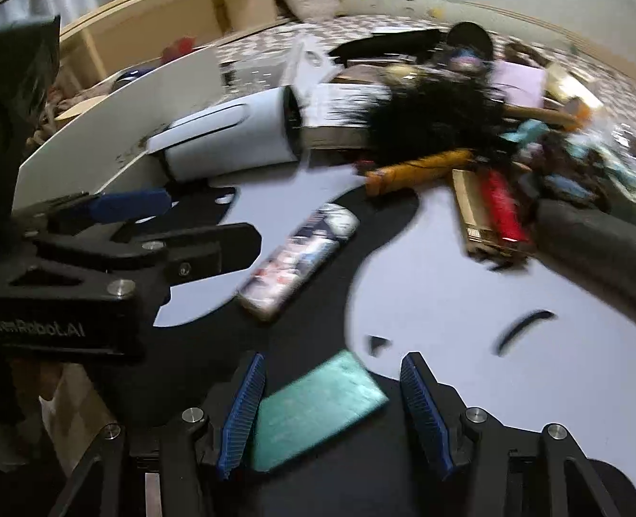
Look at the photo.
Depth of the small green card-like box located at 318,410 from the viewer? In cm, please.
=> 10
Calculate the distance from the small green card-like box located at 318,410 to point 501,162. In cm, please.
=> 20
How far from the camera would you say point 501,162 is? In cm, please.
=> 18
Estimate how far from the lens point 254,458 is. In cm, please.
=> 9
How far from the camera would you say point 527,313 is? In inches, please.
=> 5
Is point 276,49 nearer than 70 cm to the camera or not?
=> Yep
